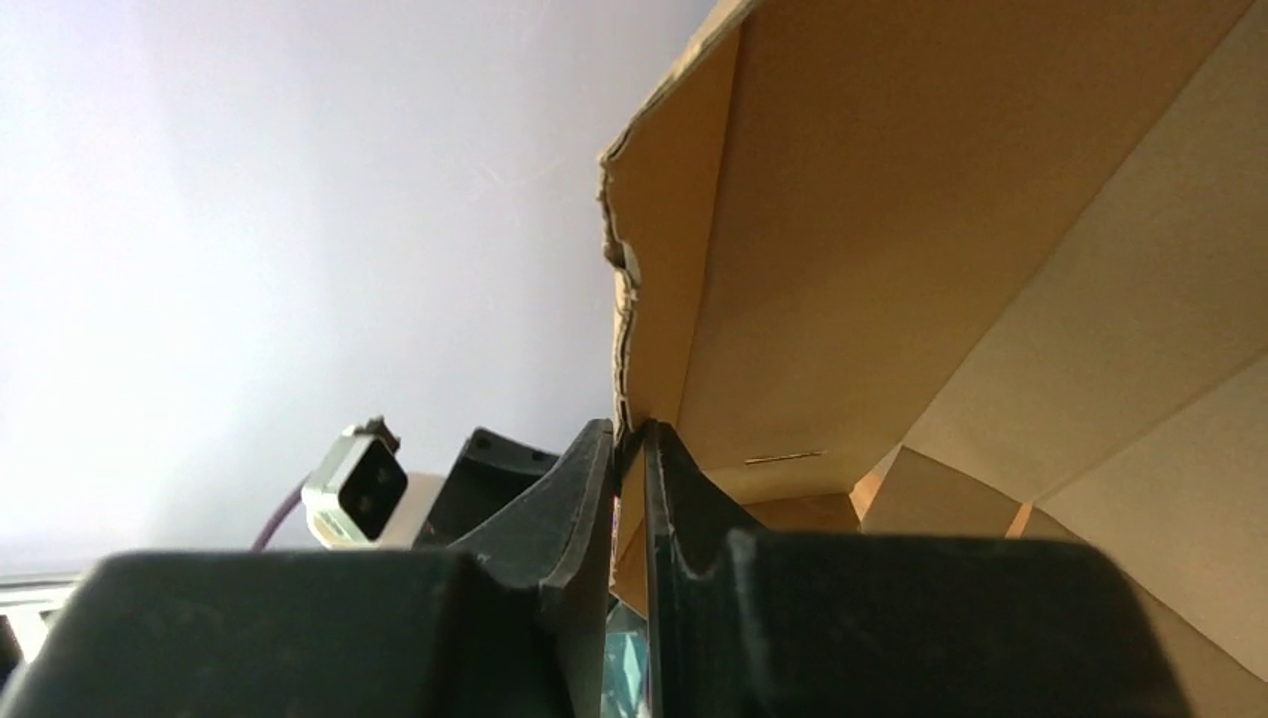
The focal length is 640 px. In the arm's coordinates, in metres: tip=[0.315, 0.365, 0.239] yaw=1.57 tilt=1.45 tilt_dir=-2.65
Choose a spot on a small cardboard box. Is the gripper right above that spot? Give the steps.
Small cardboard box: at (935, 190)
Where the gripper would land: (1191, 438)
Gap right in the picture ≈ 0.022 m (measured parallel to the ground, though from here the point appears left of the landing spot)
Gap up in the picture ≈ 0.059 m
Picture right, in the arm's axes = (cos(yaw), sin(yaw)) = (cos(1.57), sin(1.57)) = (0.001, 1.000)
Picture up, in the arm's axes = (-sin(yaw), cos(yaw)) = (-1.000, 0.001)
Move = gap right · picture right + gap up · picture up = 0.022 · (0.001, 1.000) + 0.059 · (-1.000, 0.001) = (-0.059, 0.022) m
Goal = tip + move = (0.315, 0.365) + (-0.059, 0.022) = (0.256, 0.387) m
Length of the move = √((-0.059)² + 0.022²) = 0.063 m
Lined up (within 0.02 m)? 0.063 ≥ 0.02, so no
